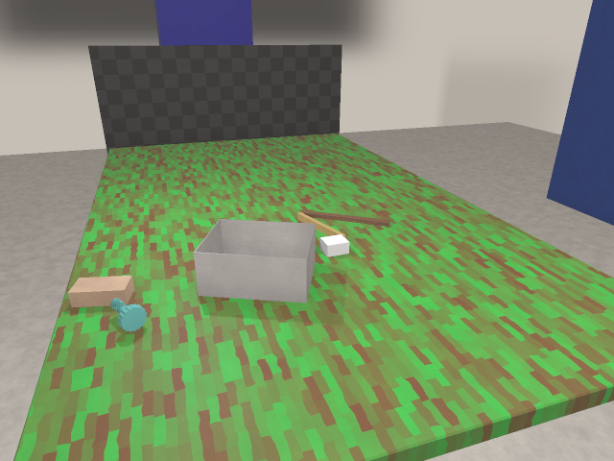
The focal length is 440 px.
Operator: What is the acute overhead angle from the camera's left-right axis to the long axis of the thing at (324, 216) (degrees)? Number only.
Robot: 17
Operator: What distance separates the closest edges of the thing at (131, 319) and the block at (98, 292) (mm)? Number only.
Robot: 18
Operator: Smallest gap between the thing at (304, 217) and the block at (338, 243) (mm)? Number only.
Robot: 12
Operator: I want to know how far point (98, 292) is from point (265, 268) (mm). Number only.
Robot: 260
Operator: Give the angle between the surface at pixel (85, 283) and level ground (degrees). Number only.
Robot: 0
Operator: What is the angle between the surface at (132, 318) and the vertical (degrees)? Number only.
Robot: 0
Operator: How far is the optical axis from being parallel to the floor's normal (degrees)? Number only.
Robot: 66
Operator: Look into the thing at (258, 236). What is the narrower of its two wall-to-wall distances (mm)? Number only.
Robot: 135
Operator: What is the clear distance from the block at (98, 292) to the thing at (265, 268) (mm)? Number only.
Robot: 108
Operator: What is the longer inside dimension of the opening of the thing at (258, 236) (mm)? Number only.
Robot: 174
